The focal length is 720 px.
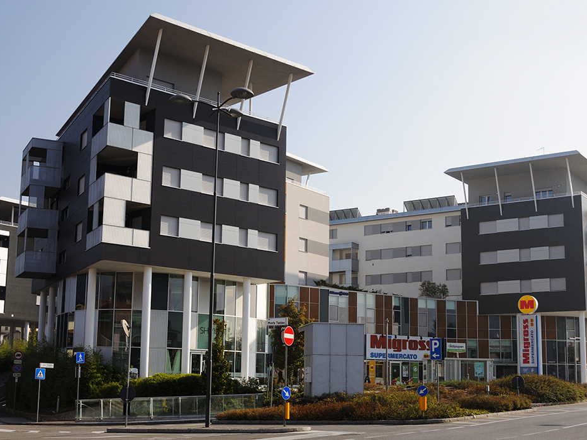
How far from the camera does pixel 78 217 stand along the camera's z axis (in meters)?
45.0

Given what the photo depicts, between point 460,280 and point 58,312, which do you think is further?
point 460,280

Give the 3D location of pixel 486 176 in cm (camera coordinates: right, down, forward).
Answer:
(2015, -458, 7482)

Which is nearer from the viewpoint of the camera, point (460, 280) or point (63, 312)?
point (63, 312)

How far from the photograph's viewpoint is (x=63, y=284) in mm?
47142

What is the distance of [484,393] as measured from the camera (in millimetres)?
39997

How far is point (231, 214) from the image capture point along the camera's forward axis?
4500 centimetres

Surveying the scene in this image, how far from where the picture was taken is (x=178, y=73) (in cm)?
4627

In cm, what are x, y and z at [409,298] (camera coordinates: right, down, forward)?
(1058, 712, 6510)

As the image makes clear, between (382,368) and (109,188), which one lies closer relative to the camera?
(109,188)

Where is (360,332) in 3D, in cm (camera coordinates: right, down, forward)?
(294, 495, 3161)

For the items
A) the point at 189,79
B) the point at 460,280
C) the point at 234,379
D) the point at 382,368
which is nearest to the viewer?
the point at 234,379

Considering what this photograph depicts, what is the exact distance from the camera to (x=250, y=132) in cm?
4717

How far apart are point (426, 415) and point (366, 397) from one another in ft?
9.77

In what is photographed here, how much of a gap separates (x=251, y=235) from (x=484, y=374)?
3332 centimetres

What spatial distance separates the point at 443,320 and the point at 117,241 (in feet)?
122

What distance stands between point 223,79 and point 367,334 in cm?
2507

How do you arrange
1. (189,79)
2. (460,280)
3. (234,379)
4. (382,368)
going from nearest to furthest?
(234,379) < (189,79) < (382,368) < (460,280)

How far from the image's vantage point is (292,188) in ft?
221

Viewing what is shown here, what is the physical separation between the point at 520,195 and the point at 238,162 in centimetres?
3751

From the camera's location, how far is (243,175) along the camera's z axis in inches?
1818

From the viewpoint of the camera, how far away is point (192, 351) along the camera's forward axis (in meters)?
43.6

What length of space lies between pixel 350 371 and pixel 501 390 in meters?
12.8
